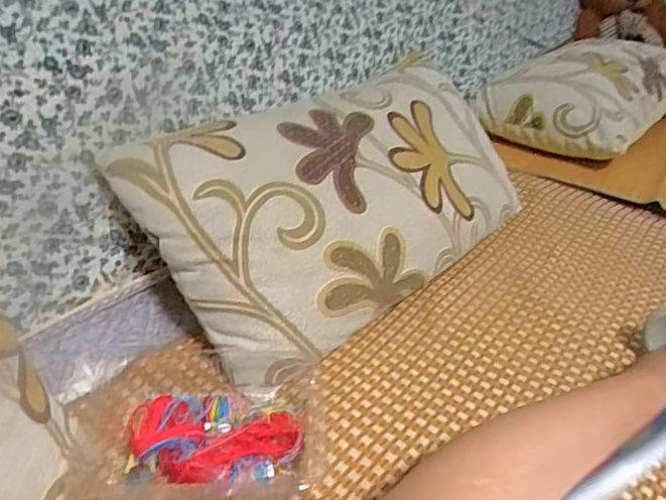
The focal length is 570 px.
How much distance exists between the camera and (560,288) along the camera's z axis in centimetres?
83.5

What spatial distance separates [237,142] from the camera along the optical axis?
705 mm

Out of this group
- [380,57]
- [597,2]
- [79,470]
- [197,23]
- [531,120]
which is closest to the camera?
[79,470]

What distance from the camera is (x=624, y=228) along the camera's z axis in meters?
1.024

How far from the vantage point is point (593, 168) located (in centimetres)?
121.9

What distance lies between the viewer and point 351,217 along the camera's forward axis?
0.718 meters

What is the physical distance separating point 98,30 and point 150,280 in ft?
1.029

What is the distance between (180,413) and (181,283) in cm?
14.9

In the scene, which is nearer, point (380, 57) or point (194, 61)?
point (194, 61)

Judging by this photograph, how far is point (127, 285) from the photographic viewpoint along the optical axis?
721mm

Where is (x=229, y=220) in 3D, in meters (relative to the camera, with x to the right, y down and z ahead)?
(-0.119, -0.034, 0.651)

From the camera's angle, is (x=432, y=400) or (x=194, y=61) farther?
(x=194, y=61)

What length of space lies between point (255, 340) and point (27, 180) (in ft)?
0.992

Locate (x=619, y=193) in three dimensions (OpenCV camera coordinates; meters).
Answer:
(0.574, -0.114, 1.133)

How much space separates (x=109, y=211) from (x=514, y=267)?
59.2 centimetres

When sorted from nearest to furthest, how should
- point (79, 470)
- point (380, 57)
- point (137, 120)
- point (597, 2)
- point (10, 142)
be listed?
point (79, 470) → point (10, 142) → point (137, 120) → point (380, 57) → point (597, 2)

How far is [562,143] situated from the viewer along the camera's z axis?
1.201 metres

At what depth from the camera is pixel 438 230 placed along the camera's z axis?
80.8 cm

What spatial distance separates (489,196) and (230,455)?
57.0 centimetres

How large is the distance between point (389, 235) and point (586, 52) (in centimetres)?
93.4

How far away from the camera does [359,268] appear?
703 mm

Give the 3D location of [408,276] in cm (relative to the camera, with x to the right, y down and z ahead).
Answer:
(10.2, 3.6, 76.2)

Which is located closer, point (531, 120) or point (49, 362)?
point (49, 362)
